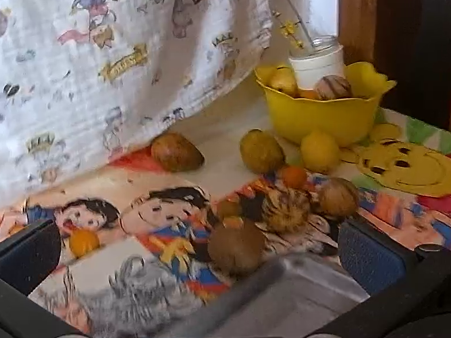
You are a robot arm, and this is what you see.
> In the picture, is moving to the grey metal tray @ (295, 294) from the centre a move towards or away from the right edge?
Towards
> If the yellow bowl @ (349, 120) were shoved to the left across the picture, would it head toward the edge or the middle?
The middle
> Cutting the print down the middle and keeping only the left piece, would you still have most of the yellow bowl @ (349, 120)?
No
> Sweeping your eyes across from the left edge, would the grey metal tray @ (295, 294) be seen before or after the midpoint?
After
